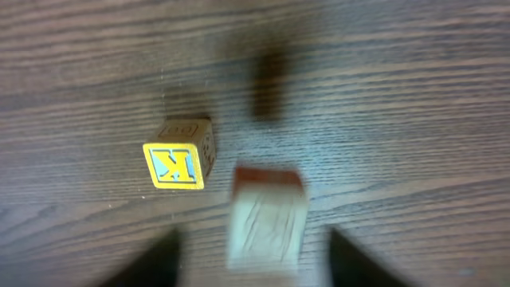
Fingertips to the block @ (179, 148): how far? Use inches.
2.4 inches
